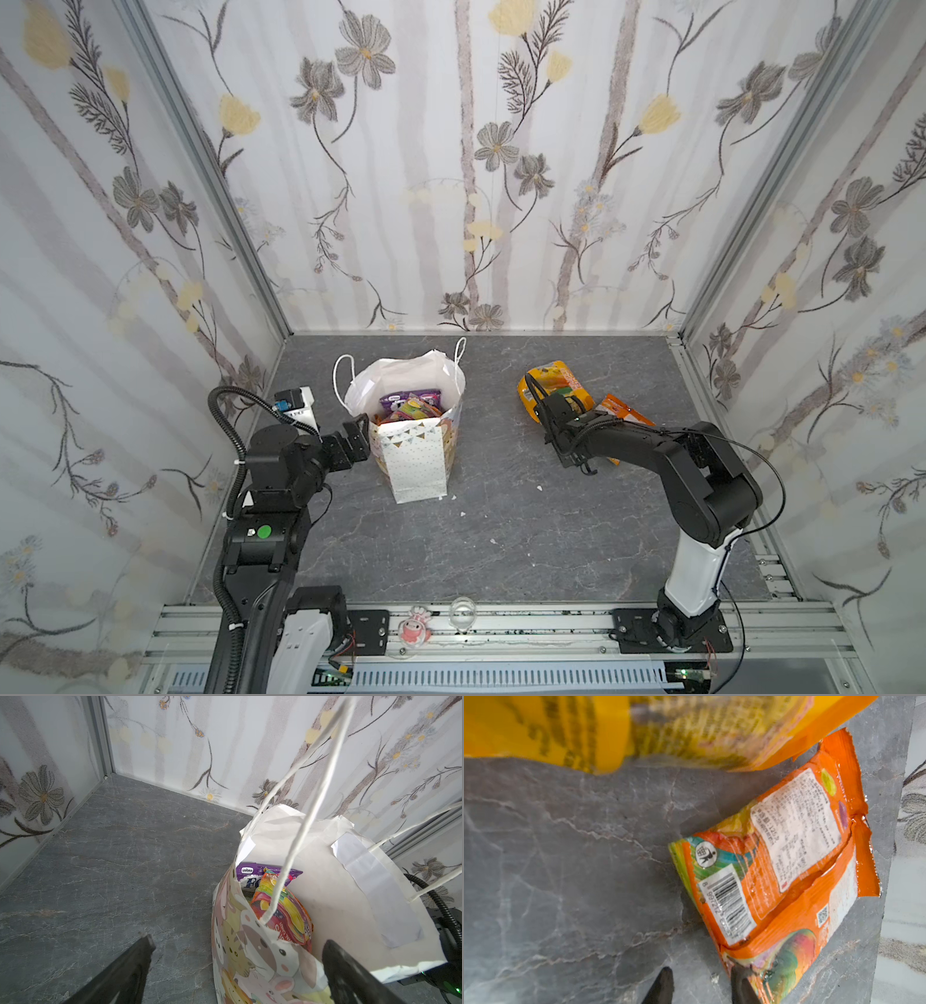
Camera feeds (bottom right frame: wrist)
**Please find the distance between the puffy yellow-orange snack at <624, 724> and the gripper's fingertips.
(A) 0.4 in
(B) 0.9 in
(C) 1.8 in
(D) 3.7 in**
D

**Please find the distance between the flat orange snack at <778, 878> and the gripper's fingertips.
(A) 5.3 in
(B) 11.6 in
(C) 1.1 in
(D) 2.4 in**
D

